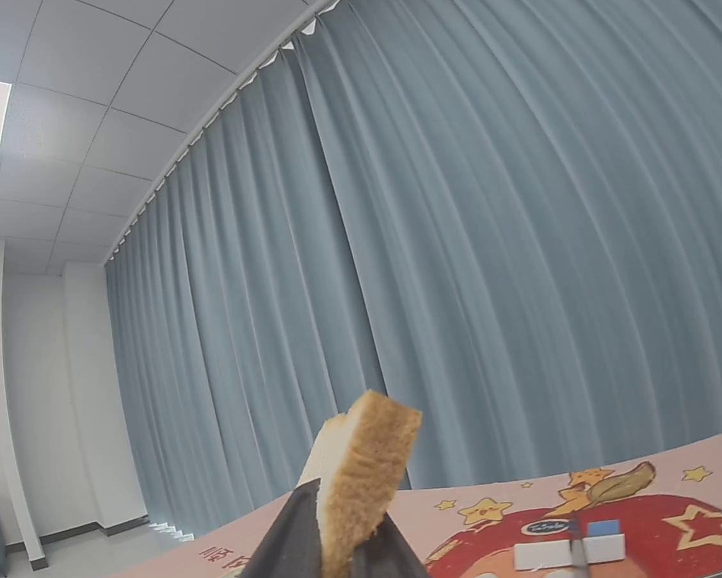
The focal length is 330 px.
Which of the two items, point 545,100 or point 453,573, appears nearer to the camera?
point 453,573

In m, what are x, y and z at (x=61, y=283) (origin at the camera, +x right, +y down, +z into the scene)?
(-3.303, -0.130, 2.868)

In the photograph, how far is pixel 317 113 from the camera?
142.1cm

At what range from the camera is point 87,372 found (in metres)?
2.613

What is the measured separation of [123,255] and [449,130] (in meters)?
3.094

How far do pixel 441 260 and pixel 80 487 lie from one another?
3.814m

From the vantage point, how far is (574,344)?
0.864 m

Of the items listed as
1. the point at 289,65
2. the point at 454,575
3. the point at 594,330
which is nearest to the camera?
the point at 454,575

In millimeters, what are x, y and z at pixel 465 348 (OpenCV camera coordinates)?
(348, 195, 1077)

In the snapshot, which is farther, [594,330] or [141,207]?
[141,207]

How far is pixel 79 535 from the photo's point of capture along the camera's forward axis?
206.2 cm

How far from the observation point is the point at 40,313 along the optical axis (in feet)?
8.485

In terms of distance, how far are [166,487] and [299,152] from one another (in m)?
2.713

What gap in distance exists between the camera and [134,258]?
8.486ft

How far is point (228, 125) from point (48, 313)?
2.901m

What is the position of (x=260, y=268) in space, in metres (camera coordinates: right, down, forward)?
(-0.499, -0.107, 1.621)

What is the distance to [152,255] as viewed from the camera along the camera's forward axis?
7.736 feet

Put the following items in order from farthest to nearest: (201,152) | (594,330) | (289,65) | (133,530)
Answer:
(133,530), (201,152), (289,65), (594,330)

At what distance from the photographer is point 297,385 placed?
140.1cm

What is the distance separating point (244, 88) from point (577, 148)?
183.5 centimetres

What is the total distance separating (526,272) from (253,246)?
126.1 cm

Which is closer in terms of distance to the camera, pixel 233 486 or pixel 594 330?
pixel 594 330

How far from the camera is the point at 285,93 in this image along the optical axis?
1.595m
